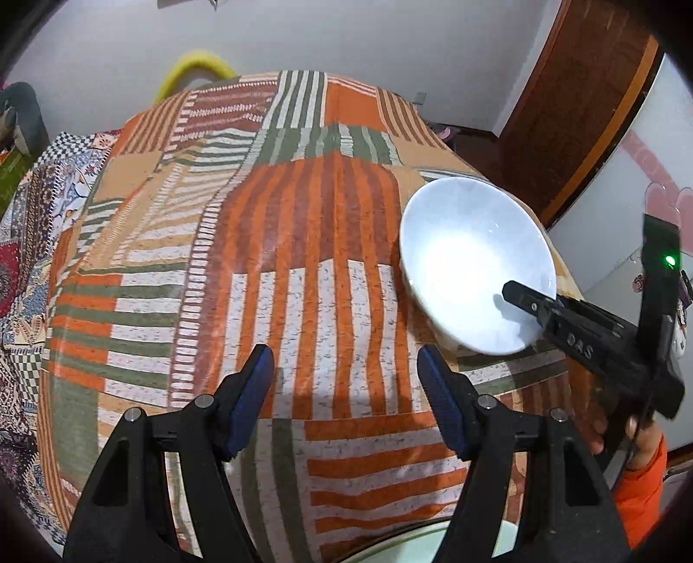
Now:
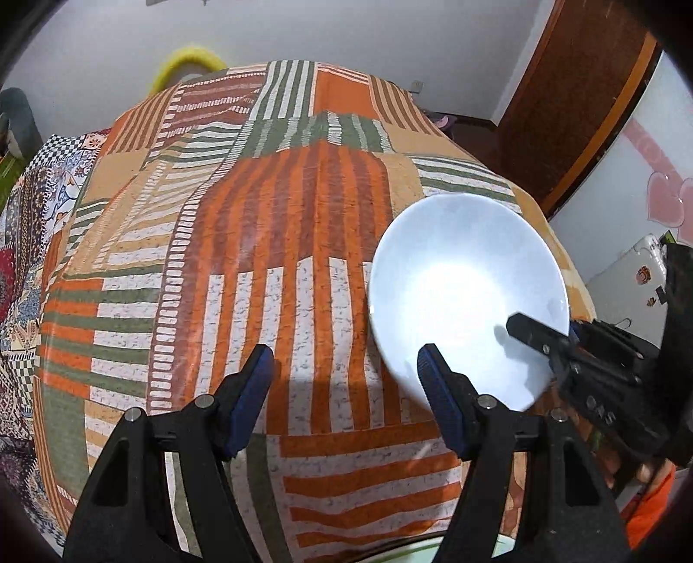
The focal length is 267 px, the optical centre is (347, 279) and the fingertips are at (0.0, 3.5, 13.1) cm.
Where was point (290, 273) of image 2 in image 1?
[312, 273]
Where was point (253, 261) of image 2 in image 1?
[276, 262]
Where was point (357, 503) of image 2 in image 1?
[373, 485]
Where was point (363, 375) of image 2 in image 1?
[379, 366]
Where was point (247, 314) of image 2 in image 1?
[271, 310]
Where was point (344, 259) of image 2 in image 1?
[362, 261]
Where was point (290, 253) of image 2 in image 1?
[312, 255]
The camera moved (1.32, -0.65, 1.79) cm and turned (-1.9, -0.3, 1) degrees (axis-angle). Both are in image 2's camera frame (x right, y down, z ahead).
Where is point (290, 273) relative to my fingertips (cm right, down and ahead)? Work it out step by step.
Match in image 1: (312, 273)
Lens distortion: small
Corrected for the turn = (312, 273) rotated by (1.9, 0.3, -1) degrees = (313, 265)
Disparity in x = 313 − 290 = 23 px
Pixels from centre = 313 − 347 = -34 px
Depth = (focal length × move right − pixels from centre × move ahead) / disparity = (267 × 1.32 − (-34) × 1.79) / 23 = (352.44 − (-60.86)) / 23 = 413.3 / 23 = 18.0 cm
Right of the camera = (x − centre x) × depth / focal length = (290 − 347) × 18.0 / 267 = -3.8 cm
Down from the camera = (y − centre y) × depth / focal length = (273 − 279) × 18.0 / 267 = -0.4 cm
From the fingertips = (right, down, depth) − fingertips = (-3.8, -0.4, 18.0) − (0.0, 3.5, 13.1) = (-3.8, -3.9, 4.9) cm
Between the fingers? no
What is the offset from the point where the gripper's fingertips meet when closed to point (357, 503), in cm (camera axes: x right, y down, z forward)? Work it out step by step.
Match in image 1: (373, 485)
Lens distortion: too large to triangulate
Estimated depth ≈ 11.1 cm
Right of the camera ≈ 0.6 cm
Down from the camera ≈ 12.7 cm
From the fingertips = (right, down, depth) − fingertips = (0.6, 12.7, 11.1) − (0.0, 3.5, 13.1) = (0.6, 9.2, -2.0) cm
Between the fingers? no
